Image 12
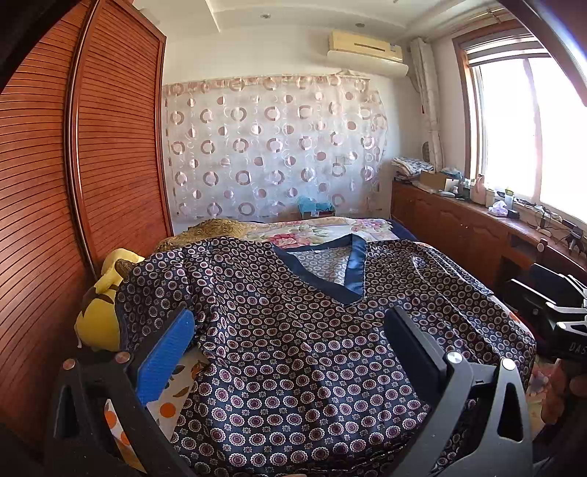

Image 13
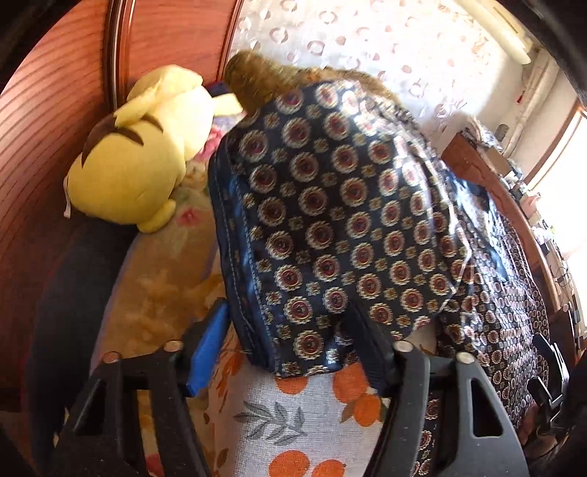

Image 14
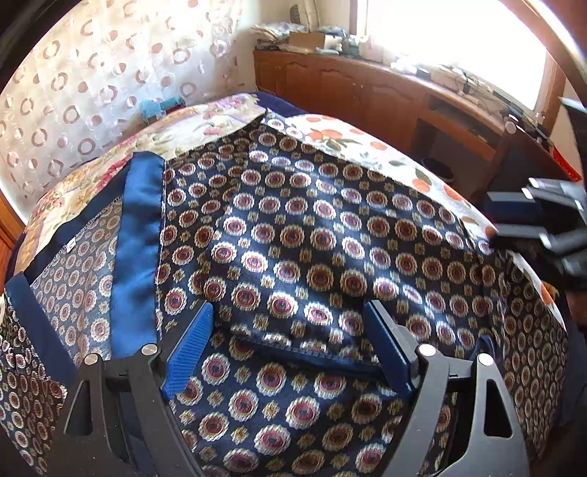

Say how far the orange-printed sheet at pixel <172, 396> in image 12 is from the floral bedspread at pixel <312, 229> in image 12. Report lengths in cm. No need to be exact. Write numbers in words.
One hundred twenty-nine centimetres.
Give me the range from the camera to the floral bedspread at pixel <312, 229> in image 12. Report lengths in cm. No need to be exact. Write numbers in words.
One hundred forty-one centimetres.
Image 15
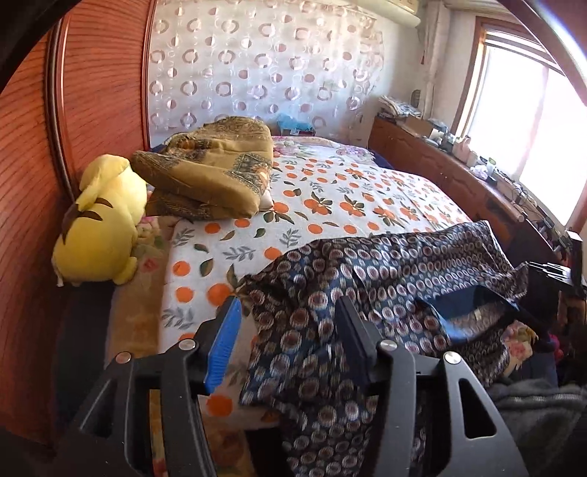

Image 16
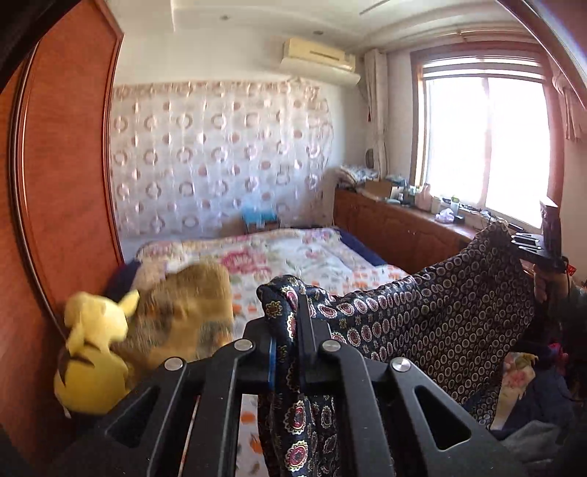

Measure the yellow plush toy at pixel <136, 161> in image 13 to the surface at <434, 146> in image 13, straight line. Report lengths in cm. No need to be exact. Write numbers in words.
Two hundred thirty-three centimetres.
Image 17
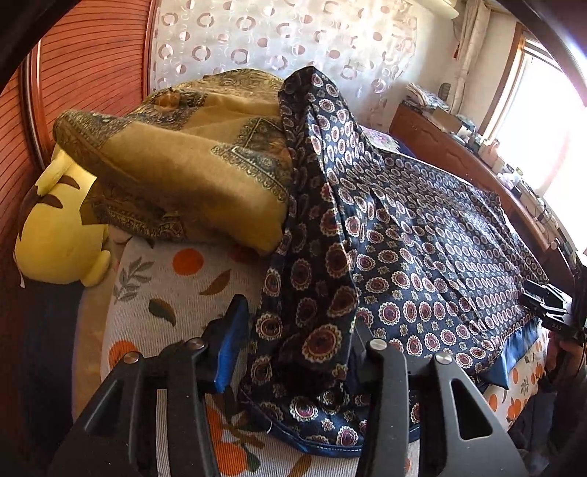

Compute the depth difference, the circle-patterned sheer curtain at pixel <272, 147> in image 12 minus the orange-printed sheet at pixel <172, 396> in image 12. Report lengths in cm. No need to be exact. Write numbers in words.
One hundred seventy-eight centimetres.
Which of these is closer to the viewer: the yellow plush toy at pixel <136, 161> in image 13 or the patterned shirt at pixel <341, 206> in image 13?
The patterned shirt.
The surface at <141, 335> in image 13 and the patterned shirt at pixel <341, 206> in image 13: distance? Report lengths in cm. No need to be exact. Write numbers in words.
Twenty-eight centimetres.
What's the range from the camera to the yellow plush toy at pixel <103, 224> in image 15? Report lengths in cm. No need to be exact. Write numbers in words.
Thirty-six centimetres.
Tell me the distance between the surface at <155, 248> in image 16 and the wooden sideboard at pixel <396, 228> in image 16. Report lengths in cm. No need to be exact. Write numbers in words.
One hundred seventy-six centimetres.
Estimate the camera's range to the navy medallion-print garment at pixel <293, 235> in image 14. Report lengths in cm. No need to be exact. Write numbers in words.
Thirteen centimetres.
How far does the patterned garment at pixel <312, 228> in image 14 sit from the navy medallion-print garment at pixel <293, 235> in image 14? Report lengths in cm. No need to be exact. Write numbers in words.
One centimetre.
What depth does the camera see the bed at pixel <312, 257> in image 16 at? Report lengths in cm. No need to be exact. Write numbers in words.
One hundred twenty-eight centimetres.
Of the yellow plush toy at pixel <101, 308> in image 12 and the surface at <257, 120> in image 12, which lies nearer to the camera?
The yellow plush toy at pixel <101, 308> in image 12.
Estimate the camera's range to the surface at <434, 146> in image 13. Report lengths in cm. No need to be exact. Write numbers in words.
One hundred sixty-eight centimetres.
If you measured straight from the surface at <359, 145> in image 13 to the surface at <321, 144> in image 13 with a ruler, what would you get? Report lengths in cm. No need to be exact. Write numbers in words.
Two centimetres.
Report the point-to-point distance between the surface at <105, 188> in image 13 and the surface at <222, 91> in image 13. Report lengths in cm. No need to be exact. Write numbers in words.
Sixty-seven centimetres.
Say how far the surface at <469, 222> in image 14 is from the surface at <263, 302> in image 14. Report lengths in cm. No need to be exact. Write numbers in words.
Nineteen centimetres.
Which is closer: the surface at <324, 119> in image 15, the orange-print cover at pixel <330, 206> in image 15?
The orange-print cover at pixel <330, 206> in image 15.
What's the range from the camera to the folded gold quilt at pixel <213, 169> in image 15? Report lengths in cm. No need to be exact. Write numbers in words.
Twenty-five centimetres.
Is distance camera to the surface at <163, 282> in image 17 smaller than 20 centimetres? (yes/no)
Yes.
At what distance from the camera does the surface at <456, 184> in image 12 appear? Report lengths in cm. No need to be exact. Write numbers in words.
One hundred forty-six centimetres.
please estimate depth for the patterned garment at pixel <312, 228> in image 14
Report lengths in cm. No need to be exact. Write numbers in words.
Thirteen centimetres.
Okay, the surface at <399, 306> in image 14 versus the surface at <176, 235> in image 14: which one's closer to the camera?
The surface at <399, 306> in image 14.
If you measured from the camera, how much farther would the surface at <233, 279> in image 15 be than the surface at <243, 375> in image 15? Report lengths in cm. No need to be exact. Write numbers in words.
Seven centimetres.
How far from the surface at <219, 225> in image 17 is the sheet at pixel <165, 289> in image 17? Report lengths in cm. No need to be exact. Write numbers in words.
Five centimetres.
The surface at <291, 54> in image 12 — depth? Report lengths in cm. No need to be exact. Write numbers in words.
One hundred sixty centimetres.
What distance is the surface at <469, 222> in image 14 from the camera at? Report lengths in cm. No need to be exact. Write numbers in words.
Sixteen centimetres.
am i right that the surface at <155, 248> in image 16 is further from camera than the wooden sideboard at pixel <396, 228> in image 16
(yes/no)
No.
